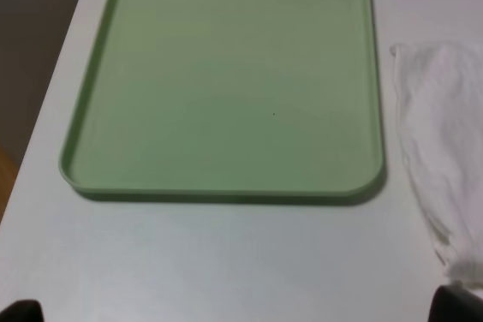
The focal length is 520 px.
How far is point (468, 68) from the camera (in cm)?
40.3
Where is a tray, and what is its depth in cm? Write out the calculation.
Position in the image: (228, 92)
Edges: (78, 99), (378, 99)
Size in pixels = 378 − 78 = 300 px
Actual size ≈ 25.5 cm
Depth = focal length × actual size / size in pixels = 520 × 25.5 / 300 = 44.2 cm
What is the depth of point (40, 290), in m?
0.38
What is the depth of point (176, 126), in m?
0.44
